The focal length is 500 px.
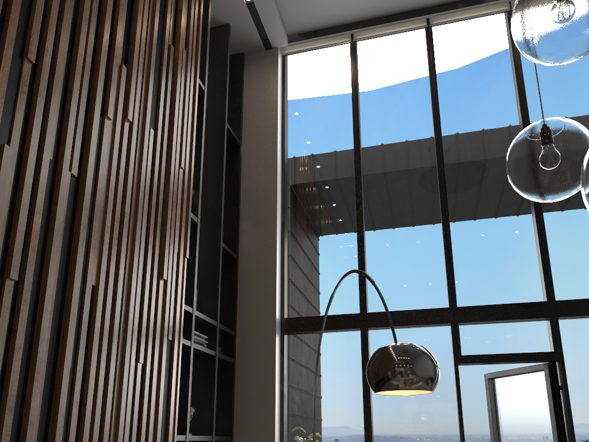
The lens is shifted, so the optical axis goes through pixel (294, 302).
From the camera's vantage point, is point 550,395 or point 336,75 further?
point 336,75

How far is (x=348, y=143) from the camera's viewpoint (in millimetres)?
5662

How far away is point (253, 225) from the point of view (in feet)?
17.7

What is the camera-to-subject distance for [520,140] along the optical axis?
4.71ft

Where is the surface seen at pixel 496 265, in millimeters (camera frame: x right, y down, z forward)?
(1963, -370, 4902)

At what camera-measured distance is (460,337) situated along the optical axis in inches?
189

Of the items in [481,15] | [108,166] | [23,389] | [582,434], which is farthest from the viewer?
[481,15]

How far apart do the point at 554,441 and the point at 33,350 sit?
13.6 feet

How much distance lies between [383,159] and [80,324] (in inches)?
156

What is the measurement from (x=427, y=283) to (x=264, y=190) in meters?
1.99

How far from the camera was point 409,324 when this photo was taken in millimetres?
4863

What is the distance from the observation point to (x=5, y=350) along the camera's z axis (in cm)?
211

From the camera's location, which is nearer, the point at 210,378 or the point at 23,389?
the point at 23,389

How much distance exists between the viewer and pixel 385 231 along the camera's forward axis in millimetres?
5281

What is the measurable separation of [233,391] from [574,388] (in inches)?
123

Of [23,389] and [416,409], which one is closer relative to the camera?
[23,389]

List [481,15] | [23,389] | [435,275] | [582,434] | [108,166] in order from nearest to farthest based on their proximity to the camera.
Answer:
[23,389], [108,166], [582,434], [435,275], [481,15]

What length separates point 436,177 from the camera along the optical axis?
5290 millimetres

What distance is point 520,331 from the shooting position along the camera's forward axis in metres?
4.69

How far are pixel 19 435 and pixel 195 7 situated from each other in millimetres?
3753

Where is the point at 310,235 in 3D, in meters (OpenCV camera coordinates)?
(0.18, -0.74, 5.49)

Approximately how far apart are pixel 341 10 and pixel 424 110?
58.3 inches

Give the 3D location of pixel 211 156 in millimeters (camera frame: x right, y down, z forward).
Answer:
(-848, -1500, 5169)
